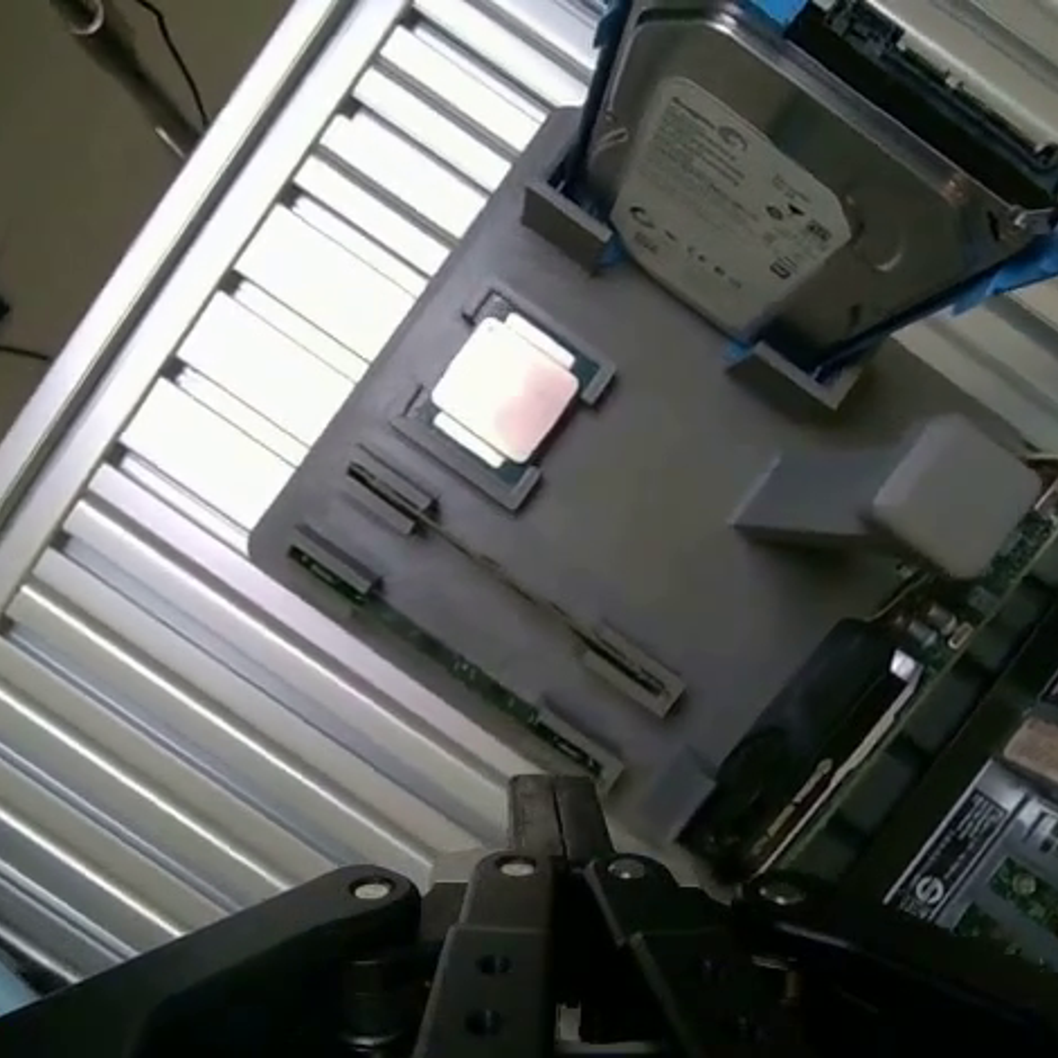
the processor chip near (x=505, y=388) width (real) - 0.042 m
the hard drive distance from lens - 0.209 m
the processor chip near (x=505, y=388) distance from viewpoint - 0.314 m
